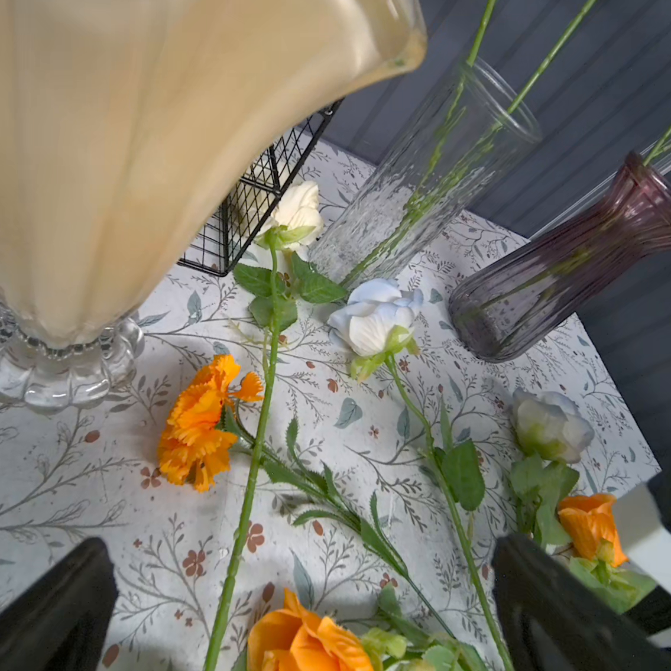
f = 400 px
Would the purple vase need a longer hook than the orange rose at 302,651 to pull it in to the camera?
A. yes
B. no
A. yes
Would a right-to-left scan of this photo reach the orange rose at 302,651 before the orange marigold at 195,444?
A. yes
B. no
A. yes
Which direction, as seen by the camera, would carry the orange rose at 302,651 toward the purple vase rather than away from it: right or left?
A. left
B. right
B. right
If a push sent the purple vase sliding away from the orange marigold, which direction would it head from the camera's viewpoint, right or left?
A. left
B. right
B. right
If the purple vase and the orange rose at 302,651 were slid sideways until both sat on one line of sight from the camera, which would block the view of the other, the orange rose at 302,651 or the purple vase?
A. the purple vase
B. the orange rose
B. the orange rose
